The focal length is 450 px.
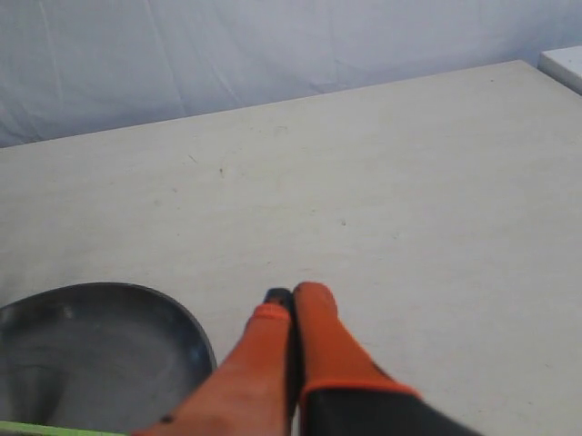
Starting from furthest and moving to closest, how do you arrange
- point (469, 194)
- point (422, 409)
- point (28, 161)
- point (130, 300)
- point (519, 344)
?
point (28, 161) → point (469, 194) → point (130, 300) → point (519, 344) → point (422, 409)

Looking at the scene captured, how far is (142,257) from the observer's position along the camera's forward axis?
427mm

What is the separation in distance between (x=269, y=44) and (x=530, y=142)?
37.1 centimetres

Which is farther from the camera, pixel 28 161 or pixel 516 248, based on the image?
pixel 28 161

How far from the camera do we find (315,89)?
2.282ft

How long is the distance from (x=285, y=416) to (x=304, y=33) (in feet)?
2.103

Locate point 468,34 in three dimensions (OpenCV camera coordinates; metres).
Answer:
(0.263, -0.243, 0.663)

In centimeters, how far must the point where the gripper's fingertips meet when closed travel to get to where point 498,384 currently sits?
22.0

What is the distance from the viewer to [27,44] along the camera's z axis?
0.645 metres

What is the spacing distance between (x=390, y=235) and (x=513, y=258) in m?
0.098

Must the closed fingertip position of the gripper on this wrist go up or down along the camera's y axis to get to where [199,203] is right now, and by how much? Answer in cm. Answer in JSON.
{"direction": "up", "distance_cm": 3.0}

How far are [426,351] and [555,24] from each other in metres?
0.588

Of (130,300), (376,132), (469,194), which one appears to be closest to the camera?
(130,300)

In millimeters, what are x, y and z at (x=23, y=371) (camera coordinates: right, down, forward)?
(-198, 129, 337)

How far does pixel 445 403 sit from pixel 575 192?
253 mm

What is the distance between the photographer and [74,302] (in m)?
0.373

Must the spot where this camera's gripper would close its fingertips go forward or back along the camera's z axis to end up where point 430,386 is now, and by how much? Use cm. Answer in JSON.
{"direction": "forward", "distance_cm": 16.4}

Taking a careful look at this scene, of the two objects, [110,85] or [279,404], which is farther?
[110,85]

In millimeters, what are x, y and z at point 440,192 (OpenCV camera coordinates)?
(149, -7, 441)

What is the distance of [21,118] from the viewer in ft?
2.324

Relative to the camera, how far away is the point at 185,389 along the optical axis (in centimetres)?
30.7

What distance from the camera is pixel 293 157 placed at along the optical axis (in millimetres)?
534

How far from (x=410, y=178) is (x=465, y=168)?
5.7 cm

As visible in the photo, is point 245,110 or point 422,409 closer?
point 422,409

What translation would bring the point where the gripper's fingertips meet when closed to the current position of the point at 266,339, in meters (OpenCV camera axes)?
(-0.006, -0.006, -0.032)

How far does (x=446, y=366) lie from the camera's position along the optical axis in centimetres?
29.4

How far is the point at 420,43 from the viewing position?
0.666 m
